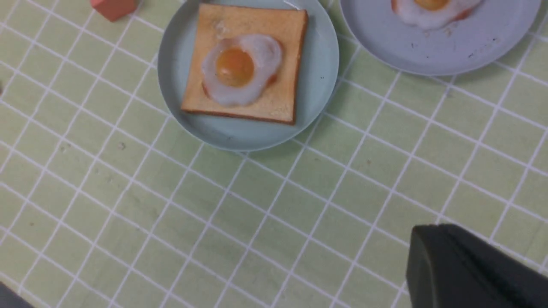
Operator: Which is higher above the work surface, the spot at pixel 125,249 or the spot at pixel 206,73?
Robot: The one that's higher is the spot at pixel 206,73.
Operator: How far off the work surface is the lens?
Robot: The camera is 15.2 inches above the work surface.
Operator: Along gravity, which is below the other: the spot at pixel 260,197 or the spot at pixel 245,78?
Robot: Of the spot at pixel 260,197 and the spot at pixel 245,78, the spot at pixel 260,197 is lower.
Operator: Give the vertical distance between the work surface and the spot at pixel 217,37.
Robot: The spot at pixel 217,37 is 0.8 inches above the work surface.
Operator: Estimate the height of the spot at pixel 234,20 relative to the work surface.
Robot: The spot at pixel 234,20 is 0.8 inches above the work surface.
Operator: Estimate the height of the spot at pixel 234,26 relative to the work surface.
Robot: Relative to the work surface, the height of the spot at pixel 234,26 is 0.8 inches.
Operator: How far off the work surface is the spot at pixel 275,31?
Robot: Relative to the work surface, the height of the spot at pixel 275,31 is 0.8 inches.
